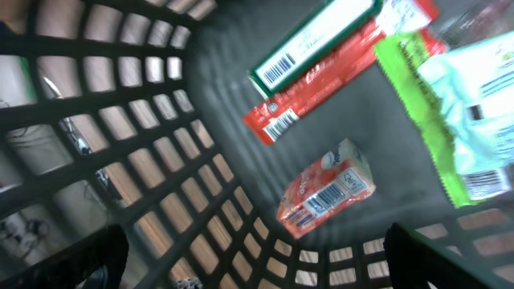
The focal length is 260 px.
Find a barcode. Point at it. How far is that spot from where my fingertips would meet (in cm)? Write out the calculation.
Where the fingertips would meet: at (254, 237), depth ~ 9.5 cm
Barcode: at (275, 128), depth ~ 22.9 cm
Forward = object depth - fingertip depth = 22.9 - 9.5 = 13.4 cm
Right of the fingertips ~ 1.7 cm
Down from the fingertips ~ -4.8 cm
Straight-line distance = sqrt(forward**2 + right**2 + down**2) = sqrt(13.4**2 + 1.7**2 + (-4.8)**2) = 14.3 cm
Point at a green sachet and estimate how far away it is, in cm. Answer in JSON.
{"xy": [404, 50], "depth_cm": 18.0}
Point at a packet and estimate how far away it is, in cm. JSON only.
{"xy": [332, 185], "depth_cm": 17.9}
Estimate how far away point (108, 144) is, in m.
0.153
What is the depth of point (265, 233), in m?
0.247
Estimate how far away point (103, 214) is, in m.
0.134
